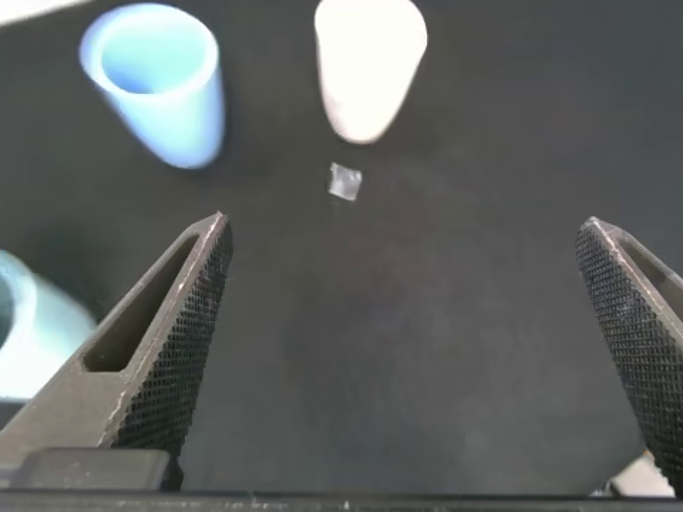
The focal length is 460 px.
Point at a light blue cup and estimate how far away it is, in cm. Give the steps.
Location: (150, 47)
Edges: (121, 116), (215, 40)
Size in the image = sqrt((215 - 121)^2 + (116 - 40)^2) = 121 px
True size: about 8.1 cm
Depth = focal length * true size / size in the image = 460 * 8.1 / 121 = 30.8 cm
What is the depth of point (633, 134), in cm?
44.5
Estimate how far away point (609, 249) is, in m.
0.10
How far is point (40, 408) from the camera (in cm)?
7.0
